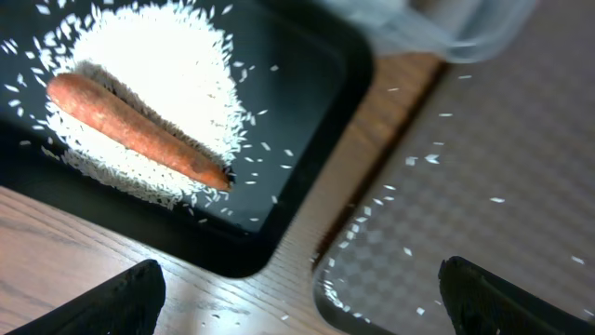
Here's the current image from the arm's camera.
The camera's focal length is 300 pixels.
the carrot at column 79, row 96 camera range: 18.4 centimeters.
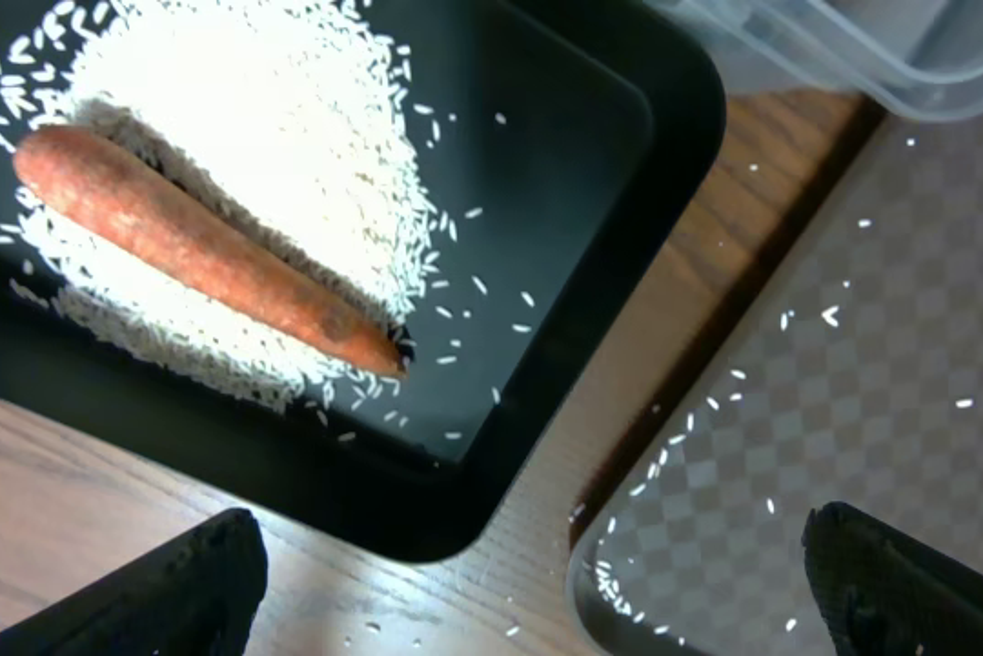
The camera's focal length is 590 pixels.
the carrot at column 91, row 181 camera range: 16.9 centimeters.
